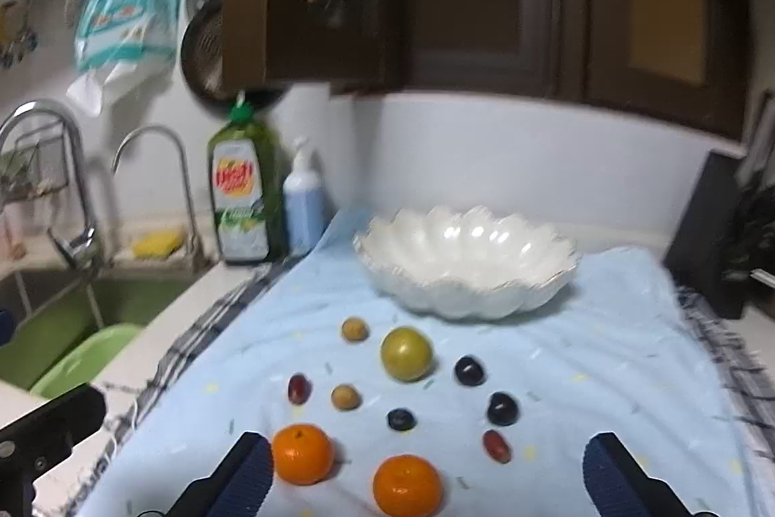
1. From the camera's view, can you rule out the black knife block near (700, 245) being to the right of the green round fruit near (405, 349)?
No
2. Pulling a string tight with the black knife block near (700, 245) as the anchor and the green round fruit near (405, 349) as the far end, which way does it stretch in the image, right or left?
Left
